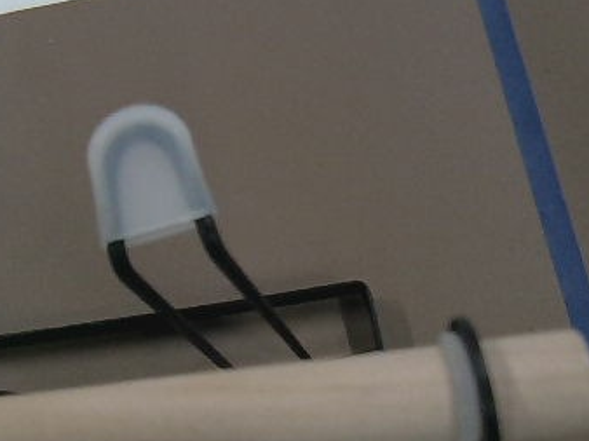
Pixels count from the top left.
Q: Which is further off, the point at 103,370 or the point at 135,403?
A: It's the point at 103,370.
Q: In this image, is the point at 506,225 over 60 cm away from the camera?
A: No
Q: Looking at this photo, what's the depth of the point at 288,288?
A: 30.4 cm from the camera.
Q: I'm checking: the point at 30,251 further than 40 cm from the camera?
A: No
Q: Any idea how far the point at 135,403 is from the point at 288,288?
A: It's about 19.5 cm.
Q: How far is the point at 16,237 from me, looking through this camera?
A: 31.7 cm or so.
